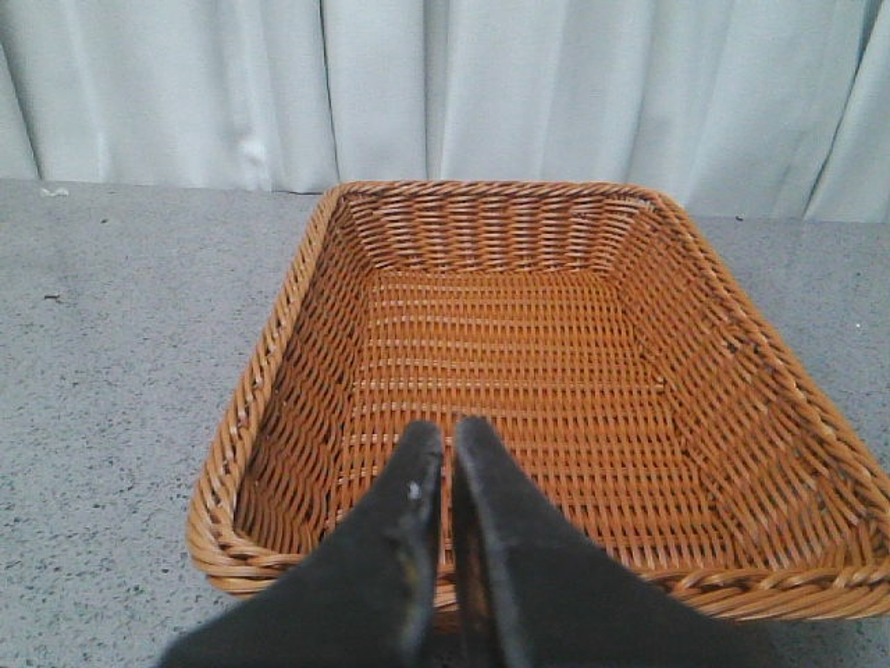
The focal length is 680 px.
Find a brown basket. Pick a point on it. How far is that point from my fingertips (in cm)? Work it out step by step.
Where the fingertips would meet: at (443, 501), depth: about 11.6 cm
Brown basket: at (570, 313), depth: about 44.0 cm
Ahead = object depth - fingertip depth = 44.0 - 11.6 = 32.4 cm
Right of the fingertips: about 8.1 cm
Down from the fingertips: about -2.8 cm
Straight-line distance = sqrt(ahead^2 + right^2 + down^2) = sqrt(32.4^2 + 8.1^2 + (-2.8)^2) = 33.5 cm
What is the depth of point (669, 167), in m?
0.623
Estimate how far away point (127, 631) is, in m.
0.259
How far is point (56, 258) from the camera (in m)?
0.509
